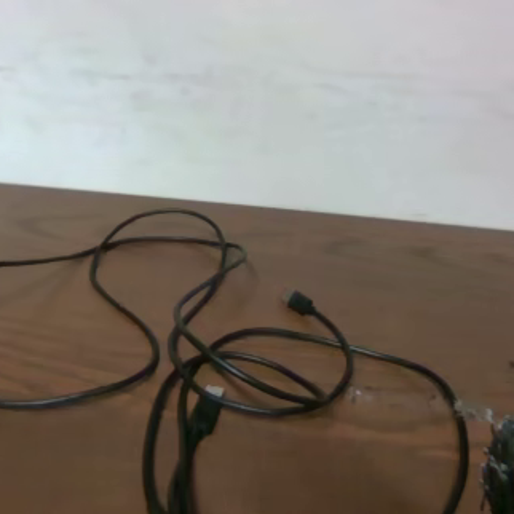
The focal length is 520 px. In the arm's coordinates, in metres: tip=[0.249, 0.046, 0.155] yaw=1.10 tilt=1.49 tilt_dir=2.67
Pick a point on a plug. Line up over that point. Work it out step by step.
Plug: at (300, 300)
Where the gripper would land: below the image
Gap right in the image ≈ 0.067 m
Gap up in the image ≈ 0.302 m
Image right, in the arm's axes = (cos(yaw), sin(yaw)) = (cos(1.10), sin(1.10)) = (0.454, 0.891)
Image up, in the arm's axes = (-sin(yaw), cos(yaw)) = (-0.891, 0.454)
Move = gap right × image right + gap up × image up = 0.067 × (0.454, 0.891) + 0.302 × (-0.891, 0.454) = (-0.239, 0.197) m
New position = tip + move = (0.249, 0.046) + (-0.239, 0.197) = (0.010, 0.243) m
Distance to move = √((-0.239)² + 0.197²) = 0.310 m
Already lined up (within 0.02 m)? 0.310 ≥ 0.02, so no
